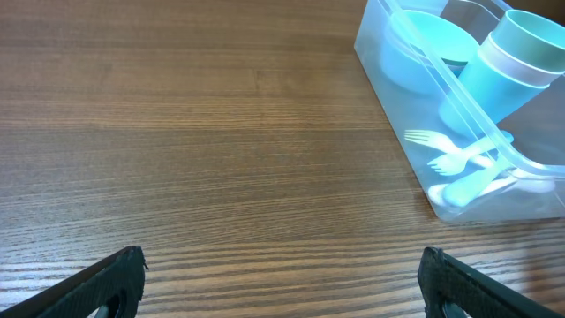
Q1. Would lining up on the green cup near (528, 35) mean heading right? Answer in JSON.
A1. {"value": true}

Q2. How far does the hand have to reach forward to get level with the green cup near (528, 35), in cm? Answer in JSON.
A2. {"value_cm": 20.2}

